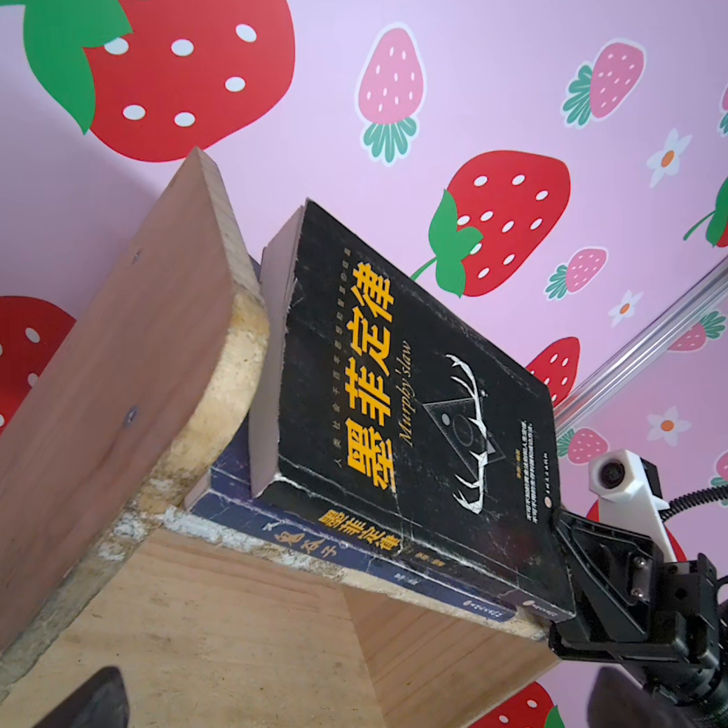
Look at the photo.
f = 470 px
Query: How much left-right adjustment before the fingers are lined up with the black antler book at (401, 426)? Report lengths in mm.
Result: 20 mm right
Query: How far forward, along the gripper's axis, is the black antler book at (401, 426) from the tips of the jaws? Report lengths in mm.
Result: ~123 mm
